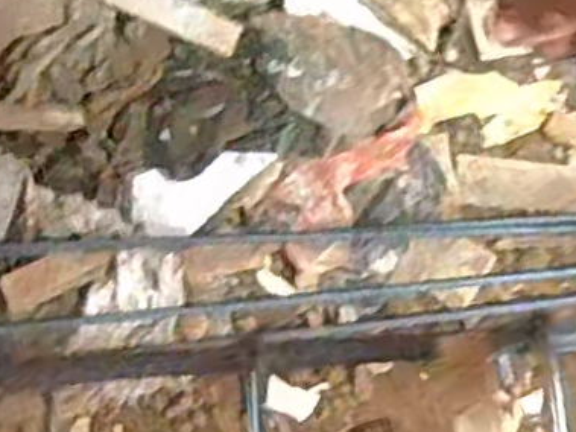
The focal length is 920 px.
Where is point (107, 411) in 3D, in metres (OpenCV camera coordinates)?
(-0.251, 0.271, 1.302)

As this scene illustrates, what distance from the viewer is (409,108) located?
136.1cm

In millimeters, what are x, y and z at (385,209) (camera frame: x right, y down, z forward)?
(138, -10, 1309)

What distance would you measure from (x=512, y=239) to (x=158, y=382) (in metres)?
0.544

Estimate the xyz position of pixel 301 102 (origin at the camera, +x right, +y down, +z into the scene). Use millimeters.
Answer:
(19, -158, 1285)

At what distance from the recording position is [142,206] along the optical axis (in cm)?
130.0

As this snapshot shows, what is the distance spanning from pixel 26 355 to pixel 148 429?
8.00 inches

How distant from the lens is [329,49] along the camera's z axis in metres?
1.302

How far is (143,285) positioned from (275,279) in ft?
0.609

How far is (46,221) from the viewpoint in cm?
134.2

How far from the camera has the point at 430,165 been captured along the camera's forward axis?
4.325ft

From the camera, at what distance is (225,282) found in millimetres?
1318

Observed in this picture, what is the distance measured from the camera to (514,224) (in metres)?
1.326

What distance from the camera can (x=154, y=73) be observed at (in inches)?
50.59

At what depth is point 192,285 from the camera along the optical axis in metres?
1.316

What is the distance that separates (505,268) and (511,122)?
22.3 centimetres

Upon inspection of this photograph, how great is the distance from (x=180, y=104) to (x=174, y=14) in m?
0.130

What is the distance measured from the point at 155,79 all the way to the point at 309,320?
40.2cm
